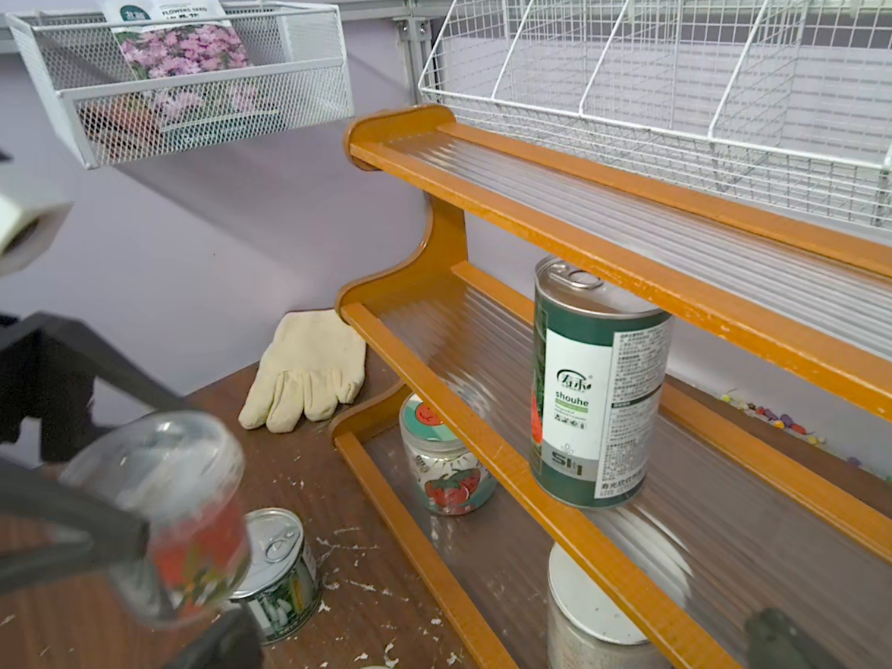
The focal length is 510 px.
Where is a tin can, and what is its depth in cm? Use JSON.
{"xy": [602, 337], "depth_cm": 23.6}
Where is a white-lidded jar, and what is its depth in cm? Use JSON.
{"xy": [607, 666], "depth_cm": 29.4}
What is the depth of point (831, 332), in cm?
18.8
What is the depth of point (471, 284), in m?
0.516
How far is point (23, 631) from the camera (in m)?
0.423
